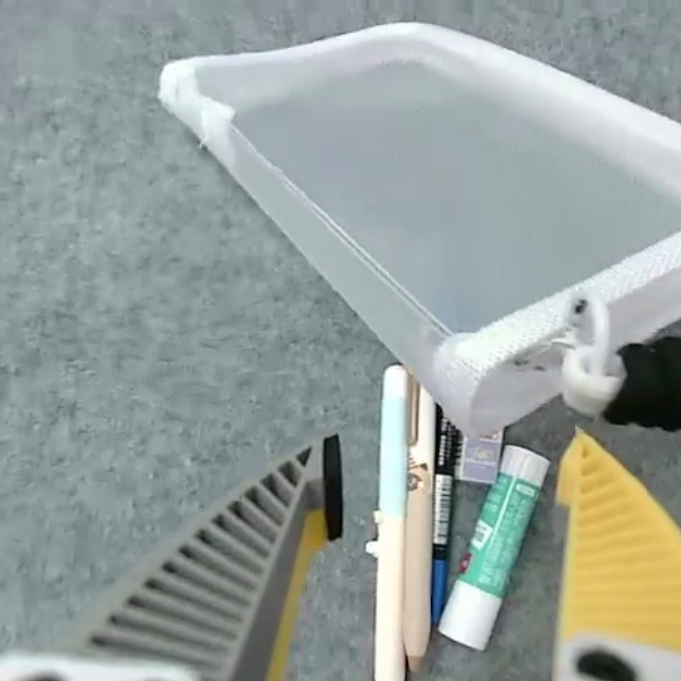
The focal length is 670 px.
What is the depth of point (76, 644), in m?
0.08
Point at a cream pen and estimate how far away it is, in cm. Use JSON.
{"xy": [395, 538], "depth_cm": 27.2}
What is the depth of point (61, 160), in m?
0.30
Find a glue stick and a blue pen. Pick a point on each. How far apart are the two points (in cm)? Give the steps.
Glue stick: at (496, 553), depth ≈ 26.9 cm
Blue pen: at (443, 514), depth ≈ 27.9 cm
Offset across the image ≈ 2.4 cm
Depth offset = 27.9 - 26.9 = 1.0 cm
Straight-line distance = √(offset across the image² + depth offset²) = √(2.4² + 1.0²) = 2.6 cm
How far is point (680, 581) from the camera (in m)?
0.09
